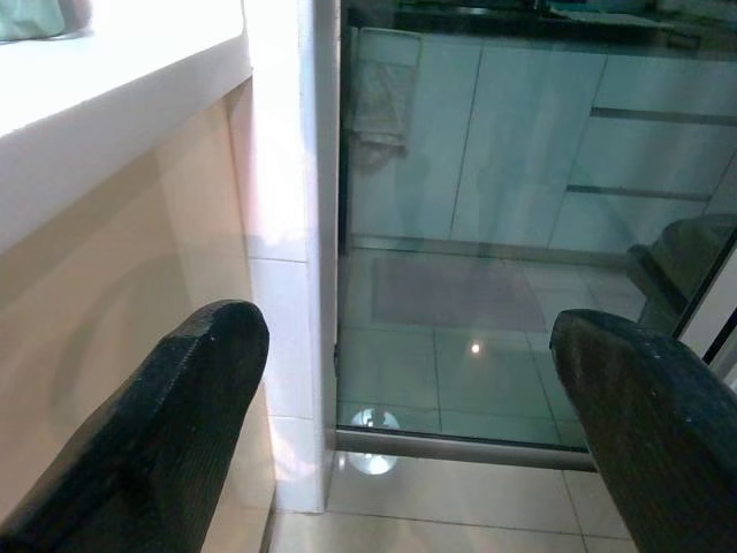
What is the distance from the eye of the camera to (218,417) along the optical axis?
0.253 feet

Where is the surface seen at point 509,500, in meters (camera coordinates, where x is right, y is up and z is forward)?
(0.269, -0.436, 0.909)

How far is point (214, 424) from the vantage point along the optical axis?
7.5cm

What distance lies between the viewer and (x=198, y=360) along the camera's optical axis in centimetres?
7.2

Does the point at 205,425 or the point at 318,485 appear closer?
the point at 205,425

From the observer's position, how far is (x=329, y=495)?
89.2 centimetres

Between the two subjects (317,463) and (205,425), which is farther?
(317,463)

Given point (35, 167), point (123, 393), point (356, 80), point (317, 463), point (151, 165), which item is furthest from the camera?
point (317, 463)

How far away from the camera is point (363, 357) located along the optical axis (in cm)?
89.4

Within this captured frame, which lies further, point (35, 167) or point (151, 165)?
point (151, 165)

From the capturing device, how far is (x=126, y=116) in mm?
234

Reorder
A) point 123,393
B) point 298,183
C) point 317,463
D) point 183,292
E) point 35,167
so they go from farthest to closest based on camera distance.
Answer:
point 317,463 → point 298,183 → point 183,292 → point 35,167 → point 123,393

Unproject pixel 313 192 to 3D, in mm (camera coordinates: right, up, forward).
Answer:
(-59, 86, 477)

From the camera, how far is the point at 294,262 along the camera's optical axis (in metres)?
0.516

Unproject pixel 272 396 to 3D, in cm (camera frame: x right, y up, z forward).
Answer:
(-13.9, -16.7, 65.2)

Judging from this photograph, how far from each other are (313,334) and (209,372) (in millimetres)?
511

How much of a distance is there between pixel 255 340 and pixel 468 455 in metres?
0.982

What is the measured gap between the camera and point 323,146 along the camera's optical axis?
48.5 cm

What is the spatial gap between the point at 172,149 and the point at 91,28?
0.169 meters

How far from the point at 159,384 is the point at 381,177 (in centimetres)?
64.1

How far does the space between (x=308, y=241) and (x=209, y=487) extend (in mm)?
439

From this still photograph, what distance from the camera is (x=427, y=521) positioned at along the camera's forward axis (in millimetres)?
867

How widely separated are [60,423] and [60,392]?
15 millimetres
